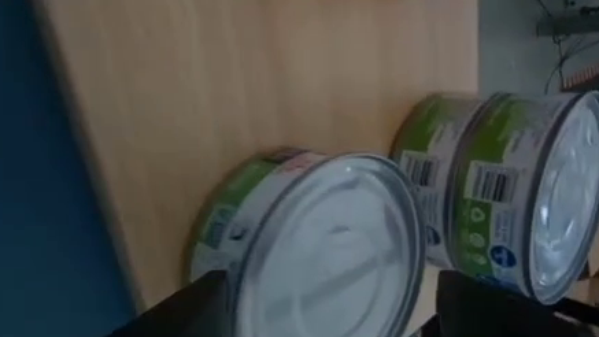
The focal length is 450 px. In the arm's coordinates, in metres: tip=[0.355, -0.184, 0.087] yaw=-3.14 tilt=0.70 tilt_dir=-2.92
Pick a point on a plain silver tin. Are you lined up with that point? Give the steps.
Plain silver tin: pixel (315, 277)
Where the gripper would land if it went straight down: (294, 268)
Offset right in the picture ≈ 0.009 m
Offset up in the picture ≈ -0.005 m
Picture right, in the arm's axes = (cos(yaw), sin(yaw)) = (cos(-3.14), sin(-3.14)) = (-1.000, -0.002)
Picture up, in the arm's axes = (-sin(yaw), cos(yaw)) = (0.002, -1.000)
Move = offset right · picture right + offset up · picture up = 0.009 · (-1.000, -0.002) + (-0.005) · (0.002, -1.000) = (-0.009, 0.005) m
Goal = tip + move = (0.355, -0.184) + (-0.009, 0.005) = (0.346, -0.179) m
Distance to move = √((-0.009)² + 0.005²) = 0.010 m
Lined up (within 0.02 m)? 0.010 < 0.02, so yes
